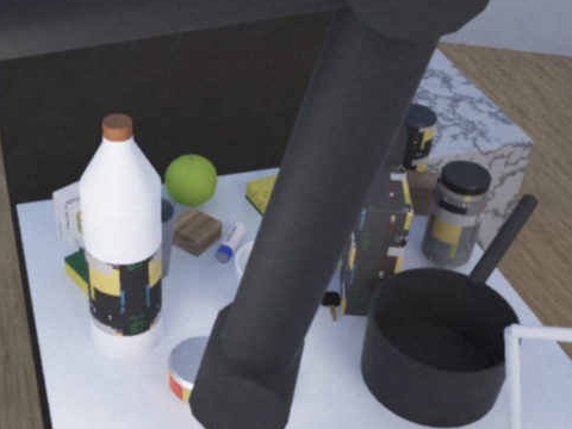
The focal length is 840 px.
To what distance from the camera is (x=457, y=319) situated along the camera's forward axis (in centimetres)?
107.3

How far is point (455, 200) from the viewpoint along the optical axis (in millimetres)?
1114

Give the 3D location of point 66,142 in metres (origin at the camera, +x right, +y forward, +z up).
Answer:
(-0.412, 1.544, 0.136)

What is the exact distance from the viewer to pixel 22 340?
2.247 meters

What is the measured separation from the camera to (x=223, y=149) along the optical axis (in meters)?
1.681

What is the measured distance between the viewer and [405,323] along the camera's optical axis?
1.088m

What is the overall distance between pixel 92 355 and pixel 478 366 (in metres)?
0.470

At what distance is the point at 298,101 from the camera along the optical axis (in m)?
1.673

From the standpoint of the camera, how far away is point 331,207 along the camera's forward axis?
1.925ft

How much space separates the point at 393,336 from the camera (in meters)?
1.069

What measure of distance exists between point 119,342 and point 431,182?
1.752 feet

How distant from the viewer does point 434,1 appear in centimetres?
47.1

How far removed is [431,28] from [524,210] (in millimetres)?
673

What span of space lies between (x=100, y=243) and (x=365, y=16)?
0.499 metres

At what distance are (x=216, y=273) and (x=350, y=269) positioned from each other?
0.197m

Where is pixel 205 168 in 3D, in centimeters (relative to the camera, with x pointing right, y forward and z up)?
(-11.7, 121.5, 6.7)

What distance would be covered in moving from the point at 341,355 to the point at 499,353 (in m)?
0.187

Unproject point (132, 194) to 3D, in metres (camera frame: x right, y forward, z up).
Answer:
(-0.159, 0.860, 0.021)
